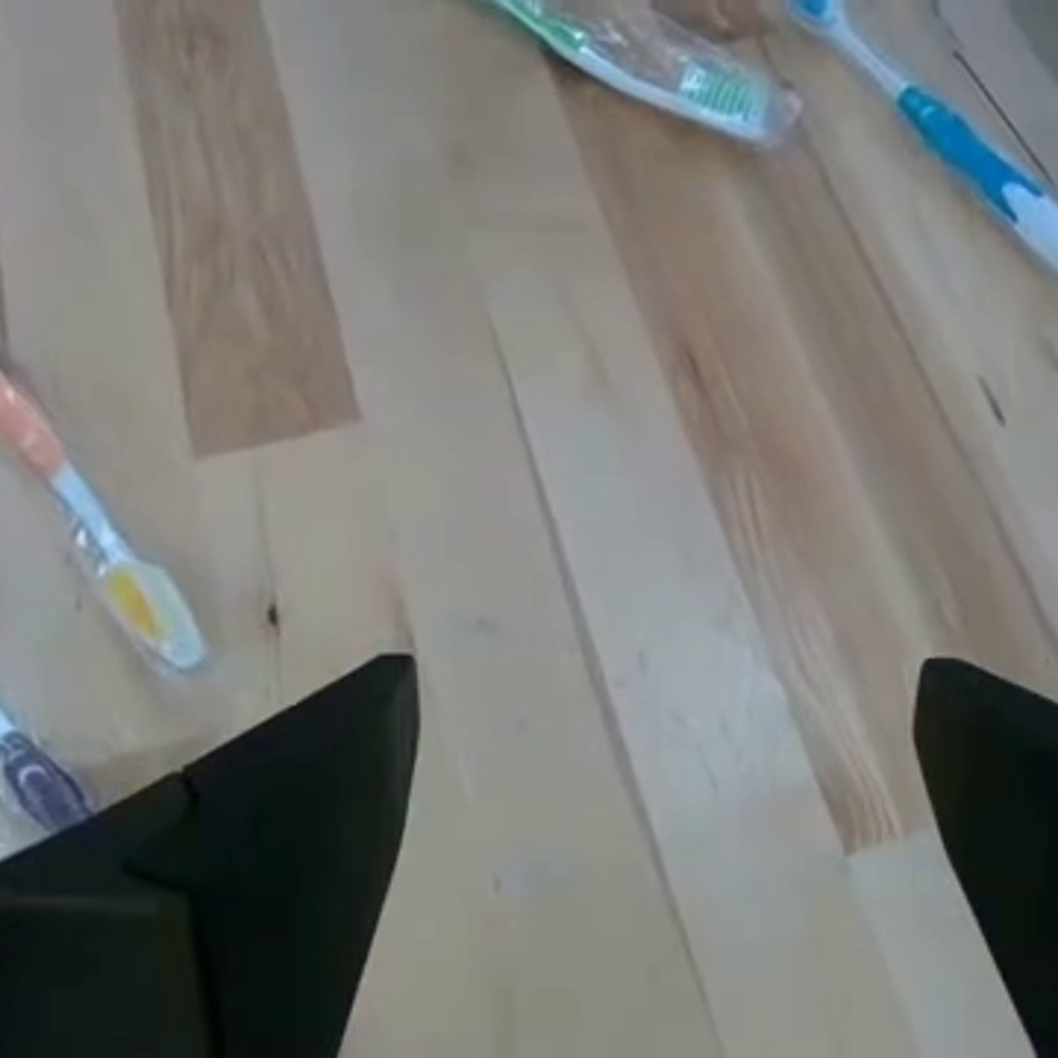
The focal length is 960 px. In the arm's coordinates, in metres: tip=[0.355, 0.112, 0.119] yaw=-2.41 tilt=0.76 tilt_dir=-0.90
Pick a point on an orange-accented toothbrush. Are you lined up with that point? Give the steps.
Orange-accented toothbrush: pixel (139, 592)
Where the gripper would land, going straight down: (590, 824)
Offset right in the image ≈ -0.113 m
Offset up in the image ≈ 0.053 m
Image right, in the arm's axes = (cos(yaw), sin(yaw)) = (cos(-2.41), sin(-2.41)) = (-0.744, -0.668)
Image up, in the arm's axes = (-sin(yaw), cos(yaw)) = (0.668, -0.744)
Move = offset right * image right + offset up * image up = -0.113 * (-0.744, -0.668) + 0.053 * (0.668, -0.744) = (0.119, 0.036) m
New position = tip + move = (0.355, 0.112) + (0.119, 0.036) = (0.474, 0.148) m
Length of the move = sqrt(0.119^2 + 0.036^2) = 0.124 m
Lined up (within 0.02 m)? 0.124 >= 0.02, so no
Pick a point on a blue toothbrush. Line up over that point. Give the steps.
Blue toothbrush: pixel (1044, 224)
Where the gripper would land, going straight down: (590, 824)
Offset right in the image ≈ 0.145 m
Offset up in the image ≈ 0.182 m
Image right, in the arm's axes = (cos(yaw), sin(yaw)) = (cos(-2.41), sin(-2.41)) = (-0.744, -0.668)
Image up, in the arm's axes = (-sin(yaw), cos(yaw)) = (0.668, -0.744)
Move = offset right * image right + offset up * image up = 0.145 * (-0.744, -0.668) + 0.182 * (0.668, -0.744) = (0.014, -0.232) m
New position = tip + move = (0.355, 0.112) + (0.014, -0.232) = (0.369, -0.120) m
Length of the move = sqrt(0.014^2 + (-0.232)^2) = 0.232 m
Lined up before the move (within 0.02 m)? 0.232 >= 0.02, so no
